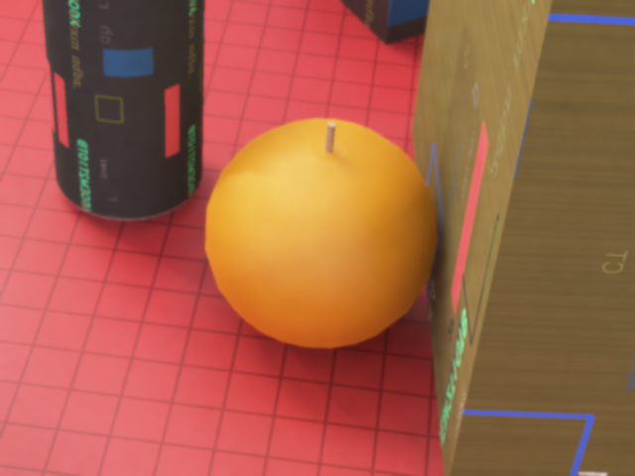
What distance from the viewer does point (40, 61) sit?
55.8 centimetres

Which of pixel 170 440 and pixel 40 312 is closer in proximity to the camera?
pixel 170 440

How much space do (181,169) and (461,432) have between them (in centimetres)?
14.8

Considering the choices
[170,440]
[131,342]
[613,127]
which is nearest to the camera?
[613,127]

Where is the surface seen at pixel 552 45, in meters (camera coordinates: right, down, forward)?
(0.051, -0.042, 0.304)

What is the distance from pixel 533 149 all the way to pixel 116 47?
16.5cm

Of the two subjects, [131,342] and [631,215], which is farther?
[131,342]

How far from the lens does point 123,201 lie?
48.1 centimetres

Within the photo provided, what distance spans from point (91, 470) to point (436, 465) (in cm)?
10.3

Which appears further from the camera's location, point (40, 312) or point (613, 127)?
point (40, 312)

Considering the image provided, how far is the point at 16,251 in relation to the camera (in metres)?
0.478

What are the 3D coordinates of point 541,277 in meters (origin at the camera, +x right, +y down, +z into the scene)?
(0.057, 0.010, 0.353)

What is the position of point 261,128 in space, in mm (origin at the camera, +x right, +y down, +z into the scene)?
(-22, -42, 536)

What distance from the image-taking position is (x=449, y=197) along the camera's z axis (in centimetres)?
43.2

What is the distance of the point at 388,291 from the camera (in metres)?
0.420

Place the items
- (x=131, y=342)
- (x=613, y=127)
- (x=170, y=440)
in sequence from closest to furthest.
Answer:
(x=613, y=127) < (x=170, y=440) < (x=131, y=342)

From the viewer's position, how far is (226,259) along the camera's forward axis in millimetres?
424

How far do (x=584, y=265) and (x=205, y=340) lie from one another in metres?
0.149

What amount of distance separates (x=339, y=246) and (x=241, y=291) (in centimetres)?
3.6

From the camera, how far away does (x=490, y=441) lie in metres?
0.398

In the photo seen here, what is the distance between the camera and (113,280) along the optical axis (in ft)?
1.546

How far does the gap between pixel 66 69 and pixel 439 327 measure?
146 millimetres

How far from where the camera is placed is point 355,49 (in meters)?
0.579
